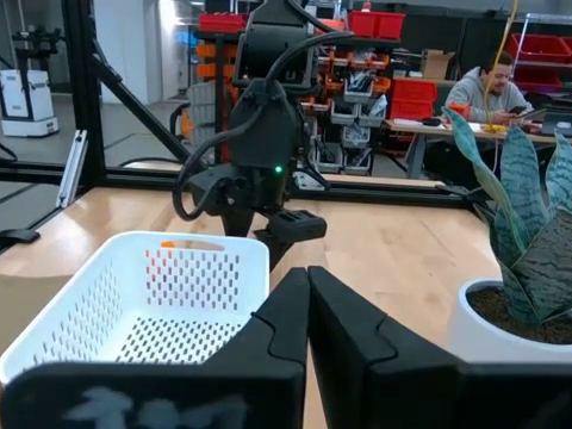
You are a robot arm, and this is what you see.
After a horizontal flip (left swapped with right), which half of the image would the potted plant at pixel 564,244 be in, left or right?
left
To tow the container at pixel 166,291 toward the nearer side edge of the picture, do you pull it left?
yes
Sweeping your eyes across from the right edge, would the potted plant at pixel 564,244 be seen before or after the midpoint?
before
